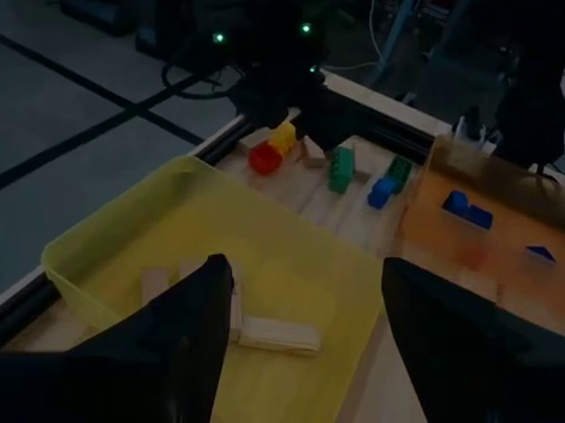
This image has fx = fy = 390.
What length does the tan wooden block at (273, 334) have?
Around 73 mm long.

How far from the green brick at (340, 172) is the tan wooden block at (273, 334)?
About 253 mm, straight-line.

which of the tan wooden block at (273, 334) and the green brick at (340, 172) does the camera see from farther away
Farther: the green brick

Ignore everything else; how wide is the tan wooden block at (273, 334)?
Best guess: 25 mm.

